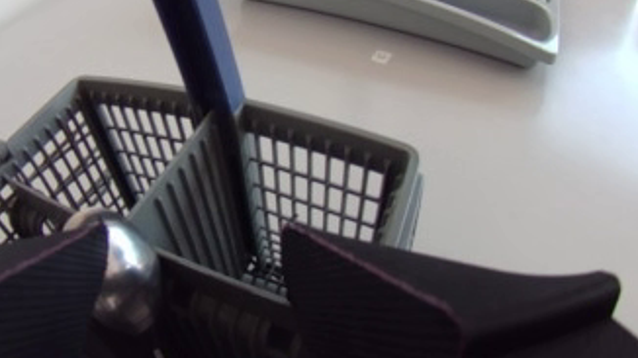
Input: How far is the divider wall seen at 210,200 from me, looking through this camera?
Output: 15.7 cm
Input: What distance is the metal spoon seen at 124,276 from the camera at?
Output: 10.9 cm
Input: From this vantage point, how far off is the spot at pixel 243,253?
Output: 19.0 cm
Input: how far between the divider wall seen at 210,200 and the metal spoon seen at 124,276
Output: 5.3 cm
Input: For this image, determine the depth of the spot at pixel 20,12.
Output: 50.1 cm
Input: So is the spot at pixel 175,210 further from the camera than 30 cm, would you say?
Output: no
